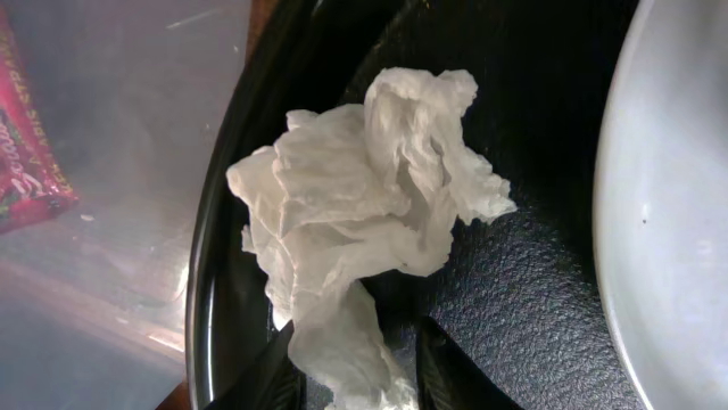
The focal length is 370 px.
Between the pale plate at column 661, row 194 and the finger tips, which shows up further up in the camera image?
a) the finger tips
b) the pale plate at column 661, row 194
b
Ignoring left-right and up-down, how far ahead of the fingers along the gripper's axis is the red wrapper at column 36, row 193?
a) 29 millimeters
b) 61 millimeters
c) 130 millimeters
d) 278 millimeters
b
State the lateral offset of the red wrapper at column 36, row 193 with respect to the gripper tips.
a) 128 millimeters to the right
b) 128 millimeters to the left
b
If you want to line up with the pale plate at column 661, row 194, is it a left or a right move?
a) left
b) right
b
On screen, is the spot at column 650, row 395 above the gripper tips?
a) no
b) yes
a
